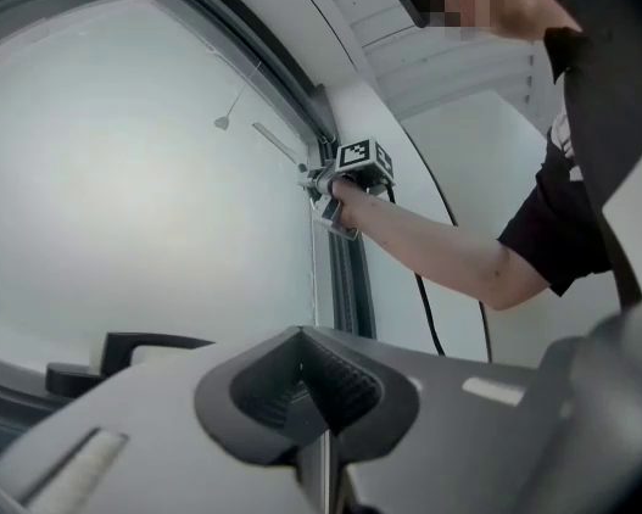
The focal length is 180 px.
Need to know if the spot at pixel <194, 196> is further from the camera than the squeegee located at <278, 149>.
no

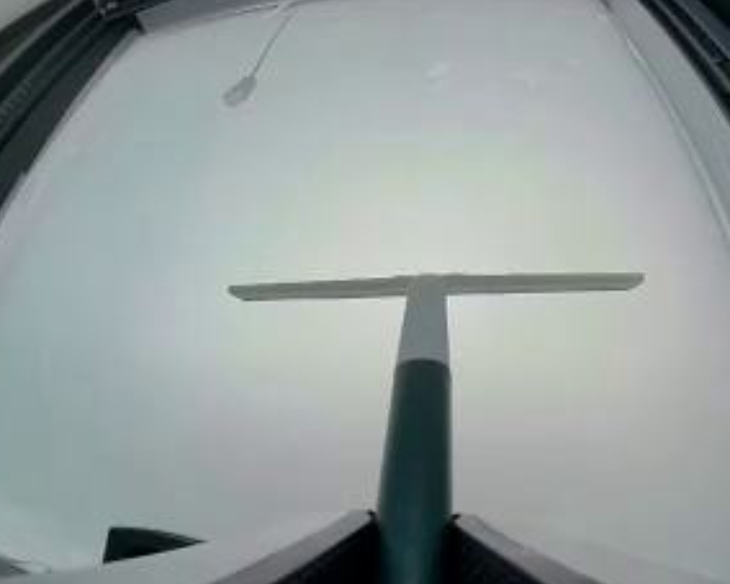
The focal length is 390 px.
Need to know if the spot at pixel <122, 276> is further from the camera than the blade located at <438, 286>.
yes

